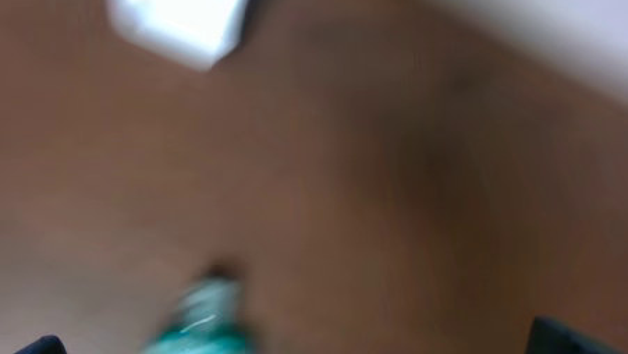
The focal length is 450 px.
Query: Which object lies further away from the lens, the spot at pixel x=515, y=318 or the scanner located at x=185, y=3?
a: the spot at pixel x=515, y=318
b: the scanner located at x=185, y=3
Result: a
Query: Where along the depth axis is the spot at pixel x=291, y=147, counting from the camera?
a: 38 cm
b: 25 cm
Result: a
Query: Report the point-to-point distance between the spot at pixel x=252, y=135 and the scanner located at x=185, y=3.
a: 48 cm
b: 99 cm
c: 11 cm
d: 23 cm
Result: c
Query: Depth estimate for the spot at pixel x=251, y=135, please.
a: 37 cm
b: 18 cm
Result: a
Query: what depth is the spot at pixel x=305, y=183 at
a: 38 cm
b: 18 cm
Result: a
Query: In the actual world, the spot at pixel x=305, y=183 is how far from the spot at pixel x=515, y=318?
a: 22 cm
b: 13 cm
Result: a
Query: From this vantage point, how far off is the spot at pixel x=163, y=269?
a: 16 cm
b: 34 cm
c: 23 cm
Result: b
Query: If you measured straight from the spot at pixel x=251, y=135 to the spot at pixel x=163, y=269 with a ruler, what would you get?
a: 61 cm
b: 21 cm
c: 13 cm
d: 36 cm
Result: c
